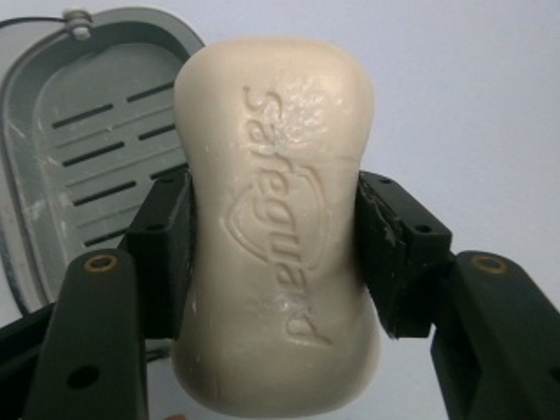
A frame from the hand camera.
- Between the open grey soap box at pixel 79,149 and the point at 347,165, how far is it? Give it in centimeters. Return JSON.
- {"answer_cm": 10.2}
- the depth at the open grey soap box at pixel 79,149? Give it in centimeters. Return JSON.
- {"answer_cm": 13.8}
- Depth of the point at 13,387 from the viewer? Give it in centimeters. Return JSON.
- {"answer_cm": 6.0}
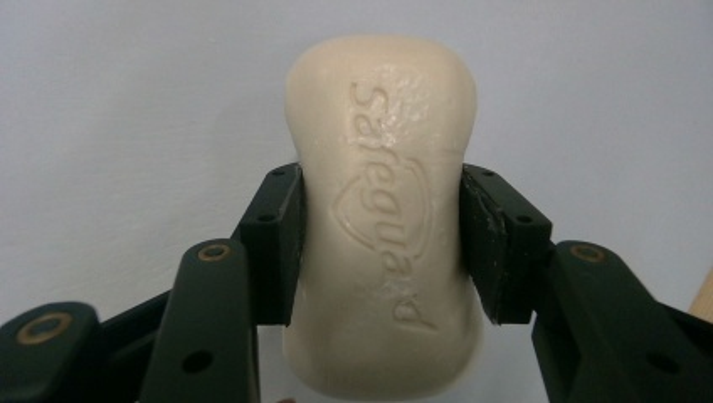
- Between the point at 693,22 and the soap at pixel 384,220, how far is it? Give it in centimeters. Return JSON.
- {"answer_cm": 18.0}
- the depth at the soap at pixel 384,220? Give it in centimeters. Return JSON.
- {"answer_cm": 9.2}
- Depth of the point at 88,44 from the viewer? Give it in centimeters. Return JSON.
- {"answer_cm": 12.7}
